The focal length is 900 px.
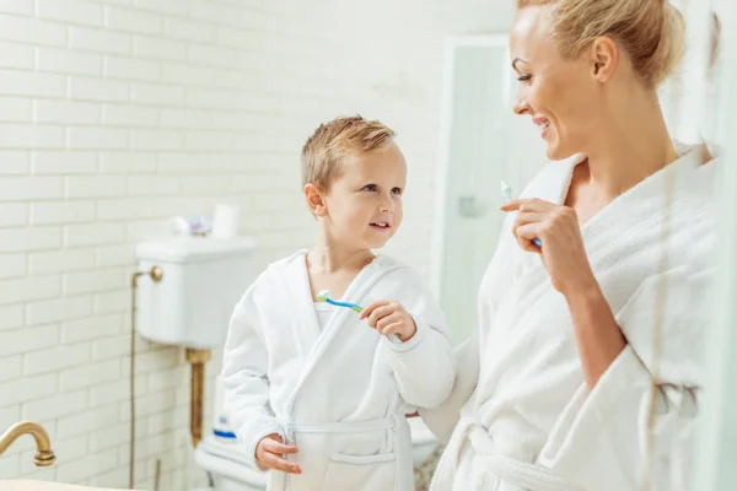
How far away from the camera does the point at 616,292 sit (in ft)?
2.88

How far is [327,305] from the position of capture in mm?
1407

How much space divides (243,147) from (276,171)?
0.54ft

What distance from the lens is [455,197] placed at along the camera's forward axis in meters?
3.40

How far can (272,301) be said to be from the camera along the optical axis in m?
1.42

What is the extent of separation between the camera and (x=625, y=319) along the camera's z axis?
84 cm

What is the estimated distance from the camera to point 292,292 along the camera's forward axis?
56.2 inches

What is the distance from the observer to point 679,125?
46 centimetres

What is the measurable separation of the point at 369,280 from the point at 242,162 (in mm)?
1513

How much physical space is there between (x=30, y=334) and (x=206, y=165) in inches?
29.2

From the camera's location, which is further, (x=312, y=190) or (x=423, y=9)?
(x=423, y=9)

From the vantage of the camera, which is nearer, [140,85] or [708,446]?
[708,446]

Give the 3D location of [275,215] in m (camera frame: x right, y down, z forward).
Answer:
(-0.30, -0.10, 2.95)

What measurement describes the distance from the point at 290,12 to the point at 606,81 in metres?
2.21

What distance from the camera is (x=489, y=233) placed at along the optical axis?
10.7ft

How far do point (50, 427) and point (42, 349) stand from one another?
0.22m

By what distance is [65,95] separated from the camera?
7.55 ft

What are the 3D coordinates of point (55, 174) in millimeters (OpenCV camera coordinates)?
(-797, -180, 2295)

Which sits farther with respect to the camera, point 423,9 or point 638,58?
point 423,9

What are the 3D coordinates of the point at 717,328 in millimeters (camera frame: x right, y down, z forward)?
(128, 30, 330)

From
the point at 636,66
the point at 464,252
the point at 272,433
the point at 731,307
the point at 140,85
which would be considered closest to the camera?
the point at 731,307

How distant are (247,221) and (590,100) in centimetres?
206

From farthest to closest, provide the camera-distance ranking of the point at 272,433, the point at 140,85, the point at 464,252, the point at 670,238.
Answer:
the point at 464,252 > the point at 140,85 > the point at 272,433 > the point at 670,238
